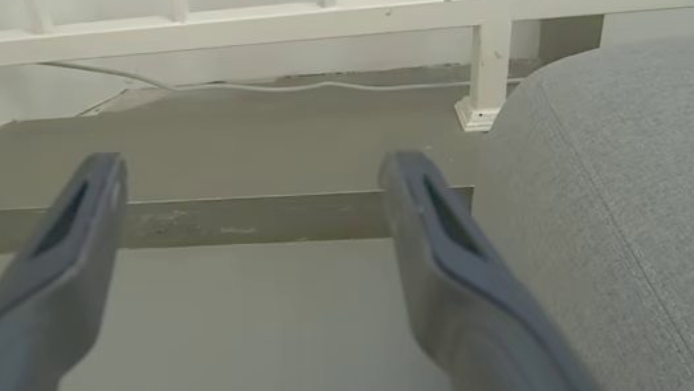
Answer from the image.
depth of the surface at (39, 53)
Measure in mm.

820 millimetres

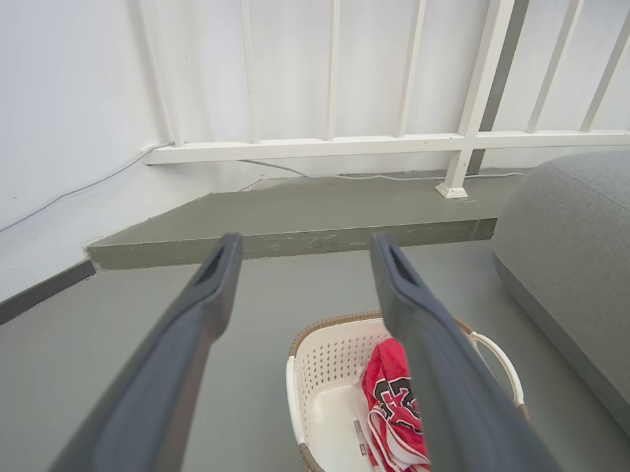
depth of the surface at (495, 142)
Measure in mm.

922 millimetres

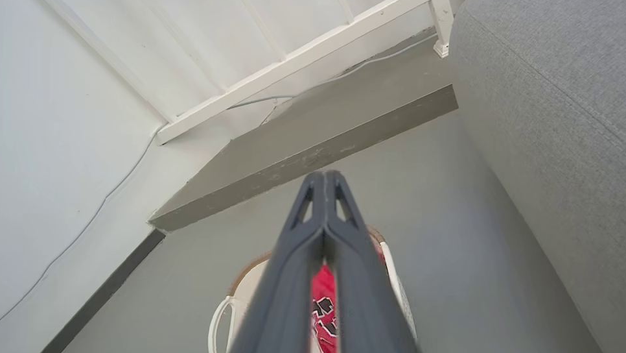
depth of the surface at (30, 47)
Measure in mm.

721 millimetres

